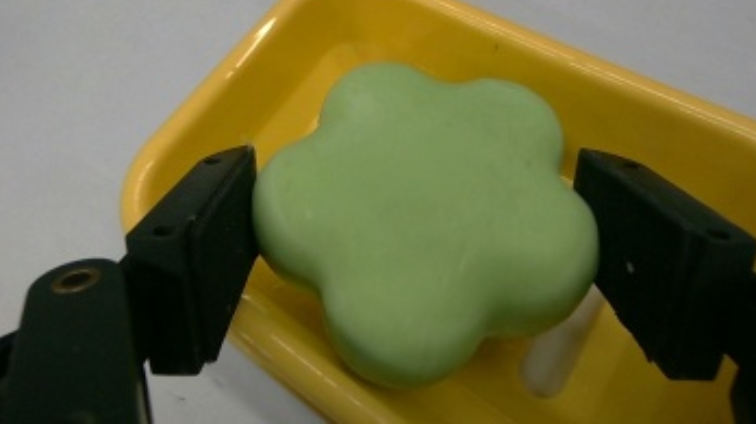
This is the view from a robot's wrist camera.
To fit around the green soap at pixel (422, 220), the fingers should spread 5.0 cm.
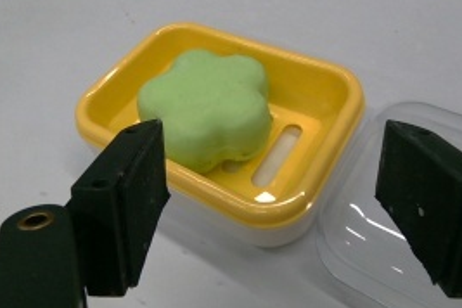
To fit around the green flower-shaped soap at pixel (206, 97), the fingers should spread 6.0 cm.
